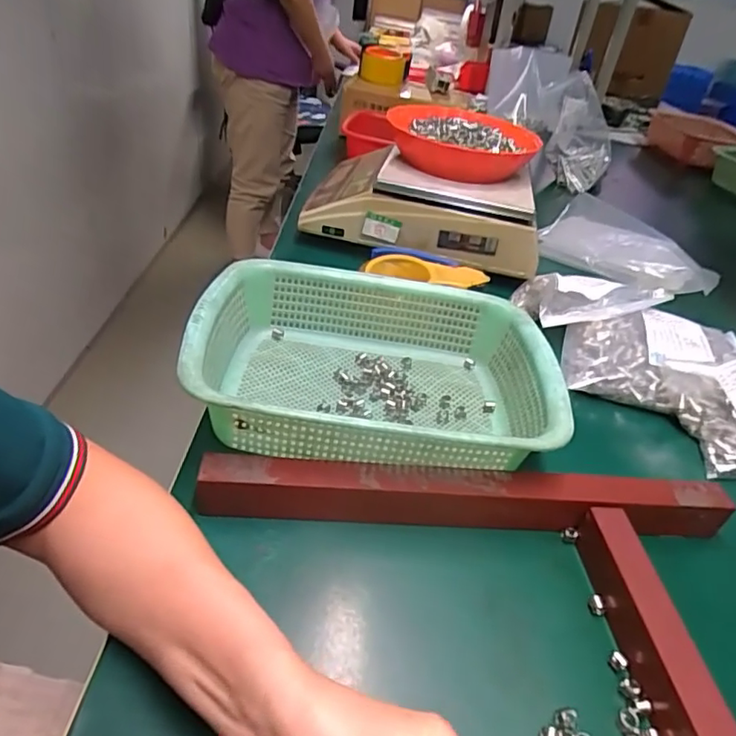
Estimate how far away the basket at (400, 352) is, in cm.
46.0
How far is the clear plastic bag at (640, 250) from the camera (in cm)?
83.0
